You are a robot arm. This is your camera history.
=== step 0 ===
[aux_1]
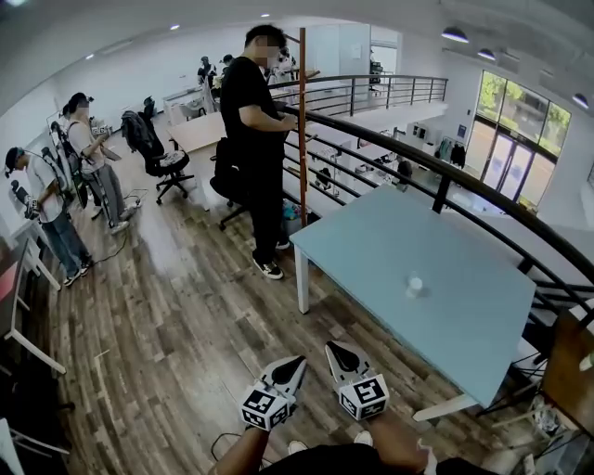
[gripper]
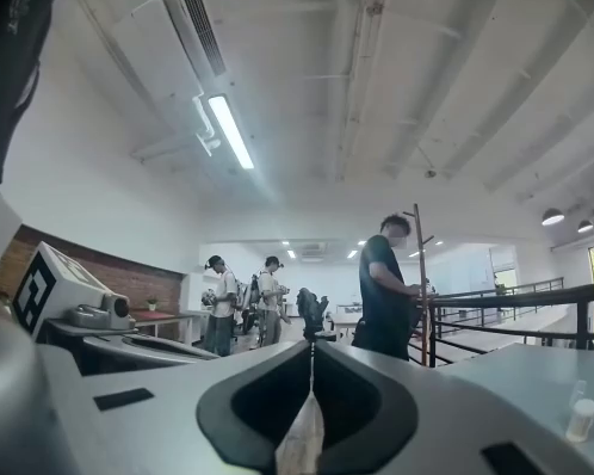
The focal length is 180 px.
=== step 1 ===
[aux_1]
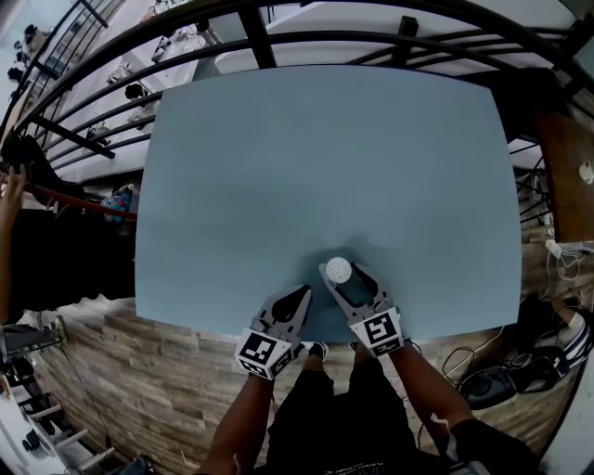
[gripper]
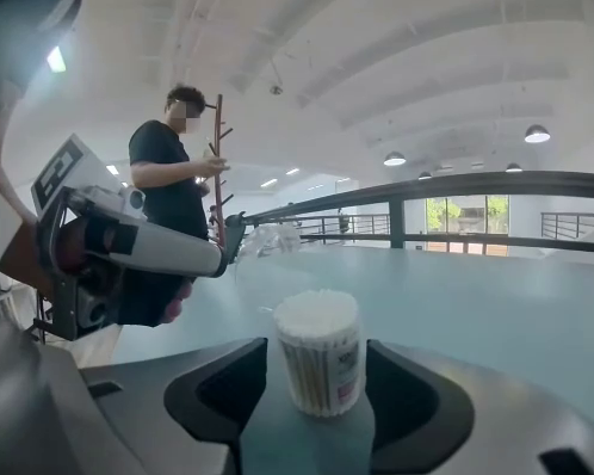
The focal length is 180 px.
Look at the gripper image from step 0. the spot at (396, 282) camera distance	1.0 m
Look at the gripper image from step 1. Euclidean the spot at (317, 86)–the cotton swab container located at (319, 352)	4.4 m
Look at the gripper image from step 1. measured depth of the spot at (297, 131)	4.2 m
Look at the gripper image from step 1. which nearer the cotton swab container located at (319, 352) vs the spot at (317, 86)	the cotton swab container located at (319, 352)
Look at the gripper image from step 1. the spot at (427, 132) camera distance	3.8 m
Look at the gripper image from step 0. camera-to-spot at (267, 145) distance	2.9 m
